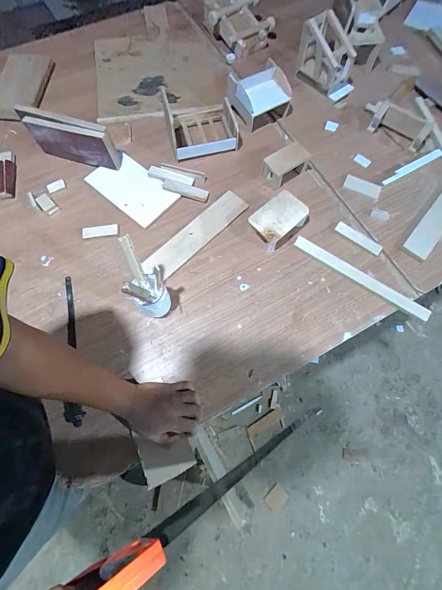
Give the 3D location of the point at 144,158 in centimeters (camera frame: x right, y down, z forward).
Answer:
(-20.0, -35.6, 76.3)

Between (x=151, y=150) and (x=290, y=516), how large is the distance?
4.455 feet

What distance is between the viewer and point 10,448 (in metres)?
0.376

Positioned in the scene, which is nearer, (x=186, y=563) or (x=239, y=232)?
(x=239, y=232)

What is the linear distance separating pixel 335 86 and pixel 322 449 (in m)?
1.279

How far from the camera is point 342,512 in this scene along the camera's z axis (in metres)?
1.116

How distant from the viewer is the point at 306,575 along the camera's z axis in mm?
1052

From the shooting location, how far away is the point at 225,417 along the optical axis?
122.0 cm

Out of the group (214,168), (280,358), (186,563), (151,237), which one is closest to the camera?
(280,358)

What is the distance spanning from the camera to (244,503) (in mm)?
1126

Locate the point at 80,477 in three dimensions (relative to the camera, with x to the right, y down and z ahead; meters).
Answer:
(-0.246, 0.319, 0.510)

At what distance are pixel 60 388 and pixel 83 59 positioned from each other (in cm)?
91.6

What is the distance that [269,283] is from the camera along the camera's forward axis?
64.0 centimetres

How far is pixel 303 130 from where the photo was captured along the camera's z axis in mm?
793

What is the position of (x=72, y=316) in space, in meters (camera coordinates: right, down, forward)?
(-0.312, 0.046, 0.611)

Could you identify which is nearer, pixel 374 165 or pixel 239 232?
pixel 239 232

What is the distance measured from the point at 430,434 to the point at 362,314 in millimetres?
985

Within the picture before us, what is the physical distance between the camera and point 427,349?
1.342 m

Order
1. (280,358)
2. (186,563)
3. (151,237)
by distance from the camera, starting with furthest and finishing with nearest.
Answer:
(186,563) → (151,237) → (280,358)

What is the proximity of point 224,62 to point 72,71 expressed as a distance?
0.448 metres

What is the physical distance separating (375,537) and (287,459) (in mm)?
397

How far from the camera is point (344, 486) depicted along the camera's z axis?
1.149 m
